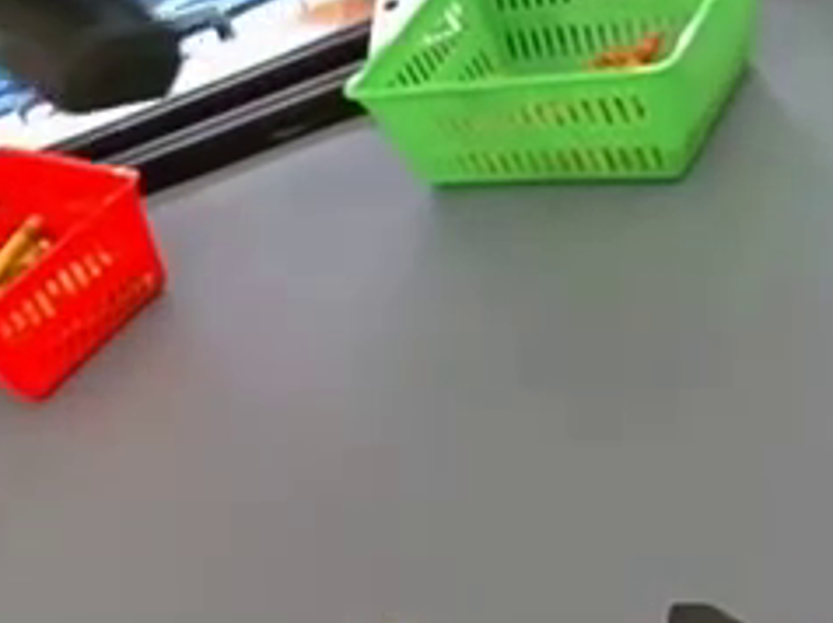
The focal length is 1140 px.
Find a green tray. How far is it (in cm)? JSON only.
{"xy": [481, 92], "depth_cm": 45.3}
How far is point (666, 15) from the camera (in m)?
0.50
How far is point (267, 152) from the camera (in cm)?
60.7
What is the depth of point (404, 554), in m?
0.37
